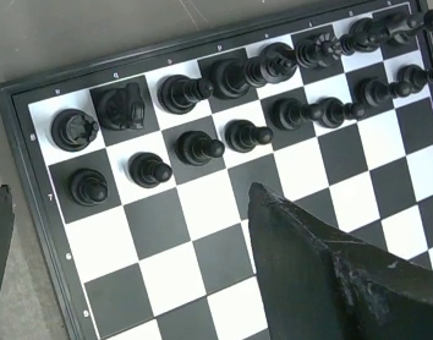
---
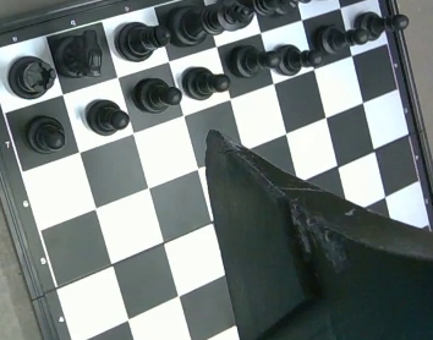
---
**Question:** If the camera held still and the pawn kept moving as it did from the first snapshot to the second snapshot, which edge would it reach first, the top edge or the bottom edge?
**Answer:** The top edge.

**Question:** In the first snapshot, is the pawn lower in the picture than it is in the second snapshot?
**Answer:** Yes.

